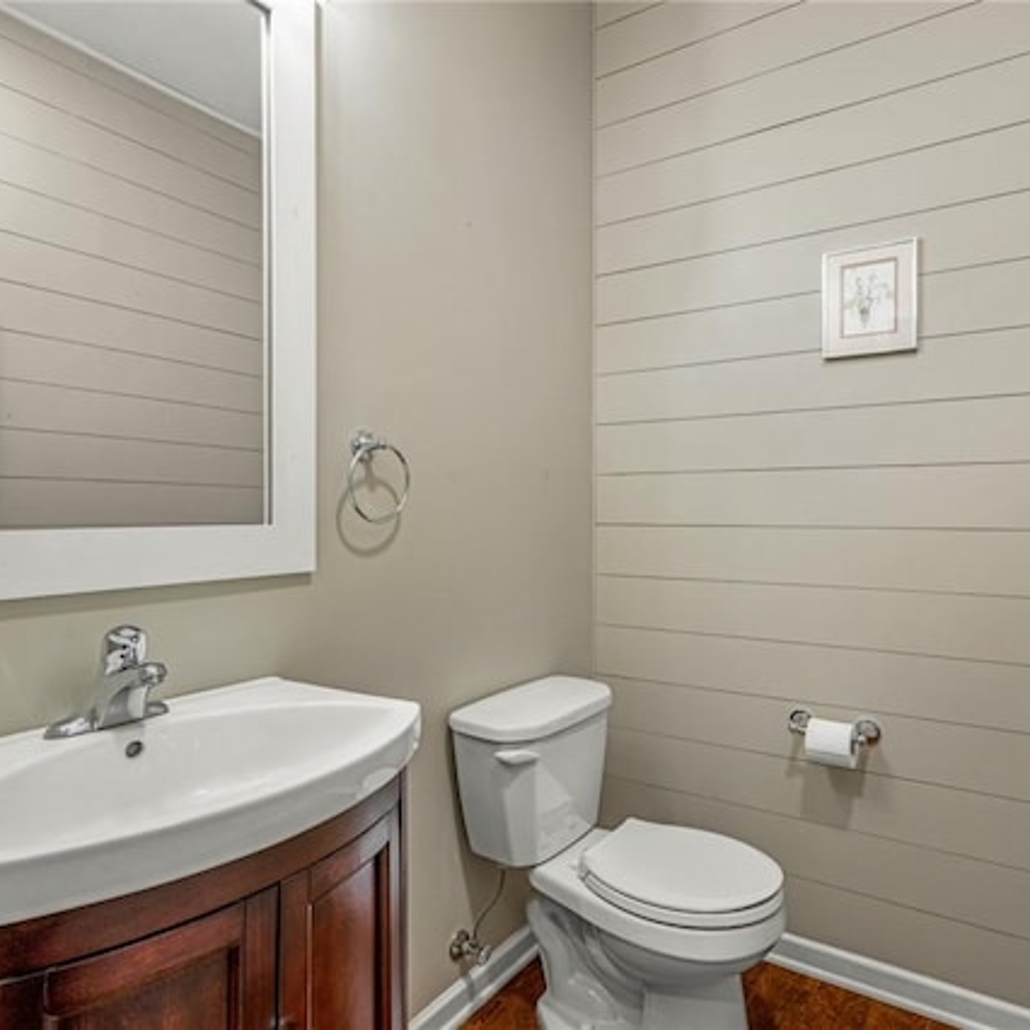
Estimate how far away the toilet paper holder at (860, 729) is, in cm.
176.3
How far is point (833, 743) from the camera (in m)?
1.752
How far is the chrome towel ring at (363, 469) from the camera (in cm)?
146.7
